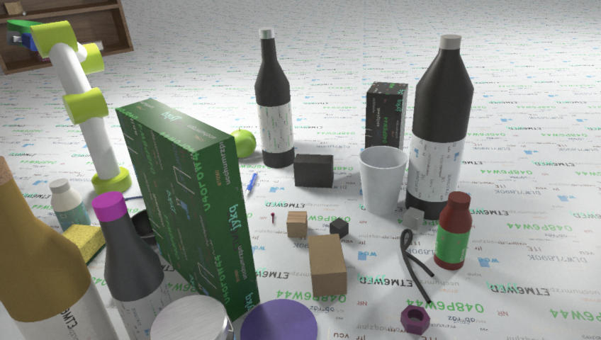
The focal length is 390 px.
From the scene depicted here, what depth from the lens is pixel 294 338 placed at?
0.508 meters

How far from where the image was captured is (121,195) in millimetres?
404

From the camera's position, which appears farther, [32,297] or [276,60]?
[276,60]

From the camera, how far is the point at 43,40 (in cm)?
73.2

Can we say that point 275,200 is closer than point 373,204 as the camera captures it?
No

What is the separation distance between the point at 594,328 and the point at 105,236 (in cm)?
60.0

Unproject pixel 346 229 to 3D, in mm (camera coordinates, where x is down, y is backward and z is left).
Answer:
(102, -678, -79)

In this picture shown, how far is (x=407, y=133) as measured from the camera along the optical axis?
102.2 centimetres

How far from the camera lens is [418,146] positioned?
0.657 meters

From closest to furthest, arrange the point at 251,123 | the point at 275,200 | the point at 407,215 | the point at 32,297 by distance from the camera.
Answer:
the point at 32,297 → the point at 407,215 → the point at 275,200 → the point at 251,123

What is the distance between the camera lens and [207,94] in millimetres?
1387

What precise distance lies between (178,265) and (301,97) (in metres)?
0.821

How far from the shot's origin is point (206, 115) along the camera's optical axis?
47.89 inches

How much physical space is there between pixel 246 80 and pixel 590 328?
1.280 metres

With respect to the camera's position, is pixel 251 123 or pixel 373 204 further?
pixel 251 123

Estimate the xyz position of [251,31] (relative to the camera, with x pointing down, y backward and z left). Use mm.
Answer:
(-831, -2355, 295)

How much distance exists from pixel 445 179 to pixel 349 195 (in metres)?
0.198

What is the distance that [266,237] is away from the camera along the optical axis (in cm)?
69.2

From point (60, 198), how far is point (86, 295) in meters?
0.345

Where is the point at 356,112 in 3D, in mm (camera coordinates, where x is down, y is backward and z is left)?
(-169, -1162, -165)

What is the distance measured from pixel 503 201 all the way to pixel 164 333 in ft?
2.112

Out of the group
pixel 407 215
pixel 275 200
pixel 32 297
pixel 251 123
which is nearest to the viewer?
pixel 32 297

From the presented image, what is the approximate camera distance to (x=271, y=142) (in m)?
0.869
